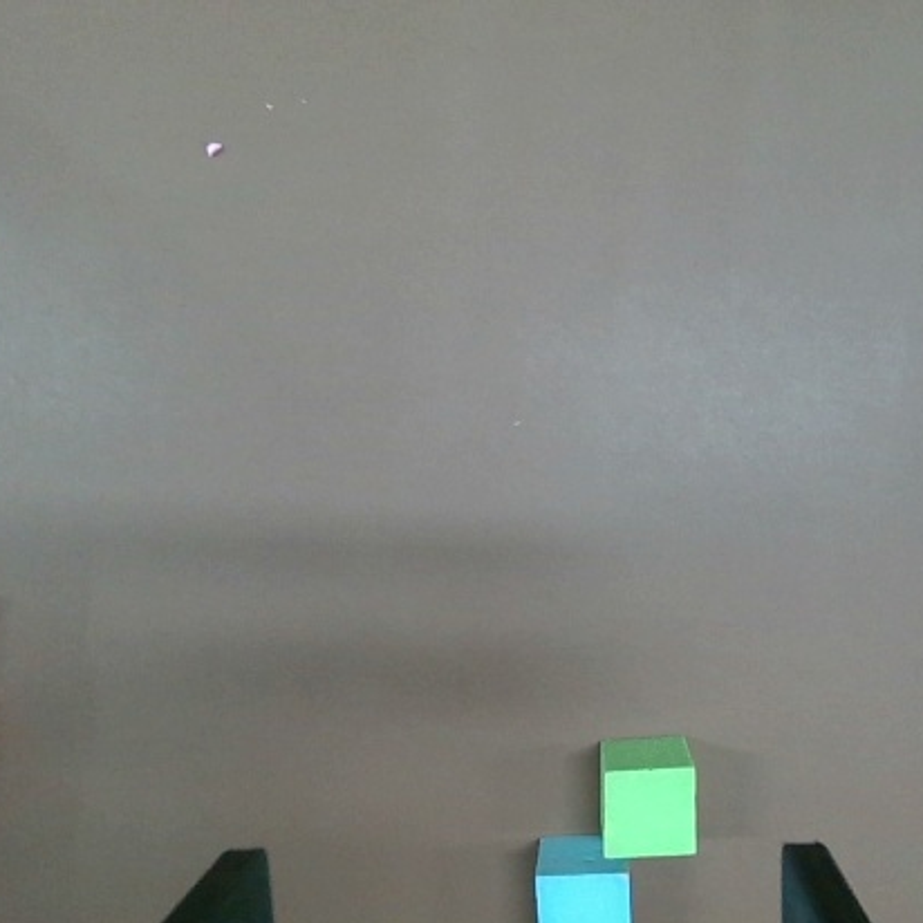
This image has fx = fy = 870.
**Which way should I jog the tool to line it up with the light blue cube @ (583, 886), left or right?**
right

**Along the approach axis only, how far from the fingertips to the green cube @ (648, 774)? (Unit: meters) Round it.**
0.38 meters

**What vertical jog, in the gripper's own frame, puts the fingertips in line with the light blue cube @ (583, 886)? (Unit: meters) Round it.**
down 0.21 meters

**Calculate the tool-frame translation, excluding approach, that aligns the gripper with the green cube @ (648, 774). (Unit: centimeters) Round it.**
right 5 centimeters, then down 13 centimeters

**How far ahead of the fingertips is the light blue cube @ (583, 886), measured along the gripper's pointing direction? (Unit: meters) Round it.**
0.38 meters

